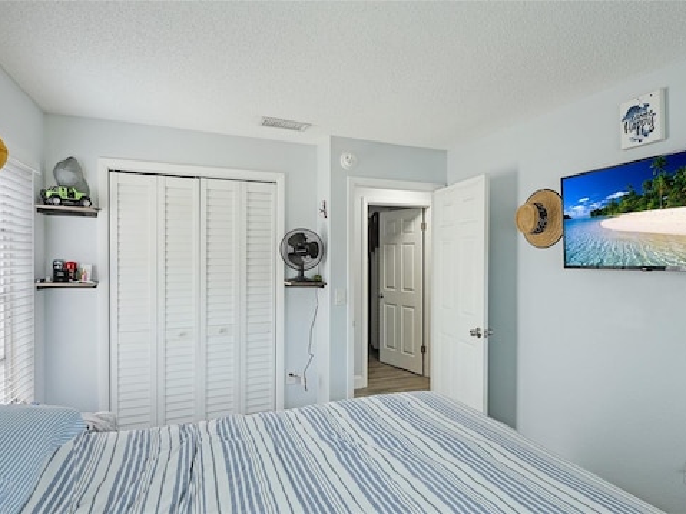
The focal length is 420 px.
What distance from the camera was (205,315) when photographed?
3188mm

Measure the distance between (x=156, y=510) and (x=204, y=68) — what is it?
1.92 meters

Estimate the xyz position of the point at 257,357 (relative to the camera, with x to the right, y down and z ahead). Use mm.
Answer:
(-673, 793, 3330)

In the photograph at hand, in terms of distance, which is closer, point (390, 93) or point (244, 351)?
point (390, 93)

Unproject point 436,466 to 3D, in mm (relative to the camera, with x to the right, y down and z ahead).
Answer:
(315, 703, 1385)

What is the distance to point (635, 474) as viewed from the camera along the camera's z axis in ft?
7.00

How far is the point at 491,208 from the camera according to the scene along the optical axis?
3129 mm

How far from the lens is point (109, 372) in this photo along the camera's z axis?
2978 millimetres

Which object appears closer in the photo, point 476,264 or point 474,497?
point 474,497

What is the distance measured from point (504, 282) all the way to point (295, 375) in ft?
5.96

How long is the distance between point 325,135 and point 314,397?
214cm

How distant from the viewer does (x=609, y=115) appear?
2281mm

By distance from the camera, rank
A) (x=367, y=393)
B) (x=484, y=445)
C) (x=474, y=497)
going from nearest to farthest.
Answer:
(x=474, y=497)
(x=484, y=445)
(x=367, y=393)

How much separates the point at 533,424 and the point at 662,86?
2.19 meters

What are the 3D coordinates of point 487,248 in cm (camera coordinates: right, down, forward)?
(100, -6, 283)

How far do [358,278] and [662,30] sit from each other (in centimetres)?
337

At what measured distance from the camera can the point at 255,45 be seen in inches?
74.8

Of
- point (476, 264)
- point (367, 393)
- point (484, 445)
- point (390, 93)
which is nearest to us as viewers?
point (484, 445)

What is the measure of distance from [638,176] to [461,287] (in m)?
1.40

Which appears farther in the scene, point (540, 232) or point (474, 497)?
point (540, 232)

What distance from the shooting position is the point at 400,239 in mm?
5037

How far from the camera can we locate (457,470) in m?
1.35

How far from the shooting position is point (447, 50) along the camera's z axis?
1.90 metres
